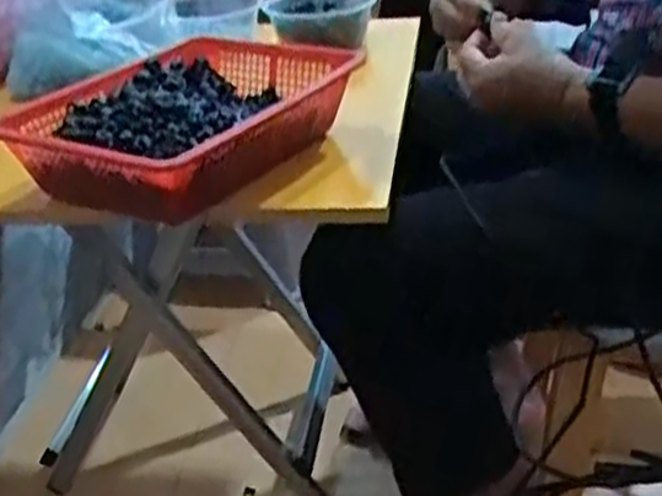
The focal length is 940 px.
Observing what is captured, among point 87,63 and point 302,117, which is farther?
point 87,63

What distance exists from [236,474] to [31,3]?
2.247 feet

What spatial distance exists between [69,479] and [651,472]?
32.19 inches

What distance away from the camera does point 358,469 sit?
1271 mm

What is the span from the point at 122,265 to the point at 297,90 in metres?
0.275

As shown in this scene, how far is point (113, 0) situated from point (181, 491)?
69.2 centimetres

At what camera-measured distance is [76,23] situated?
1.123 meters

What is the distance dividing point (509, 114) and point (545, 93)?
0.271 feet

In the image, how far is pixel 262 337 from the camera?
144.9 centimetres

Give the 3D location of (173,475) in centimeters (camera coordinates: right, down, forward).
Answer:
(-22.3, 32.4, 134.1)

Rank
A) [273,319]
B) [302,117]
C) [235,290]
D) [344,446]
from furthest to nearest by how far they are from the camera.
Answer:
[235,290] → [273,319] → [344,446] → [302,117]

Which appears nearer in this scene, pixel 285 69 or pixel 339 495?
pixel 285 69

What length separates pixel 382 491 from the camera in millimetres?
1248

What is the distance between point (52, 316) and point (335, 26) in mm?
726

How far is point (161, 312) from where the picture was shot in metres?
1.082

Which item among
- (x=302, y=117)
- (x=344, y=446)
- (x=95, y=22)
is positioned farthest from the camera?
(x=344, y=446)

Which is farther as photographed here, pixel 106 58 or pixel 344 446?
pixel 344 446

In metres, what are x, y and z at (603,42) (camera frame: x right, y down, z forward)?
(0.272, -0.205, 0.934)

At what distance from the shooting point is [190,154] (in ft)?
2.515

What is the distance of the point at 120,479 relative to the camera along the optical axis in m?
1.362

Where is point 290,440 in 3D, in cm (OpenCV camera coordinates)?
(-5.8, 27.5, 134.9)

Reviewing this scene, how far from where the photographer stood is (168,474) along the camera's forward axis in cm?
134.4

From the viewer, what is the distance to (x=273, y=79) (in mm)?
1015
